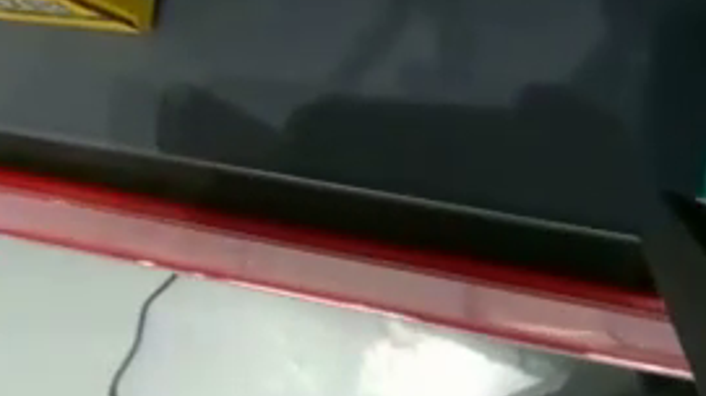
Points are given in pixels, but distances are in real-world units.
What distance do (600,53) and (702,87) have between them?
0.019 meters

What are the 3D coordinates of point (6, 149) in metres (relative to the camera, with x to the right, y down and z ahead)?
(-0.078, -0.011, 0.186)

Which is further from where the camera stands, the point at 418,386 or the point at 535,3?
the point at 418,386

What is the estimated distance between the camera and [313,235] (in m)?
0.183

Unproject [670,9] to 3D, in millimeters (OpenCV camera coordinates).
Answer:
(57, -34, 164)

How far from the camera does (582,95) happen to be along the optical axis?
16.7 cm

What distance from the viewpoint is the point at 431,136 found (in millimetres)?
170

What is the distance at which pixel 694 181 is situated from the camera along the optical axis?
0.547ft

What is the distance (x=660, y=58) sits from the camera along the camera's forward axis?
0.165 m

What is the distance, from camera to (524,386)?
113.4 centimetres

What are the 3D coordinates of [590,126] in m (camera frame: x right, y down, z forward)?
(0.044, -0.013, 0.167)

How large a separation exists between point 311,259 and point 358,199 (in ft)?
0.054

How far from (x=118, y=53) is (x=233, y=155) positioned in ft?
0.106

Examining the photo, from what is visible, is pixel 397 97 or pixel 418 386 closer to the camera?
pixel 397 97

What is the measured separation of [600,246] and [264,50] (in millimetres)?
77

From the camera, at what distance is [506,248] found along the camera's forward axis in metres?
0.179

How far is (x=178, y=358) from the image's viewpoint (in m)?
1.182

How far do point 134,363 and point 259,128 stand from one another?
1.086 meters

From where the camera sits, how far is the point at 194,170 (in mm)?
181
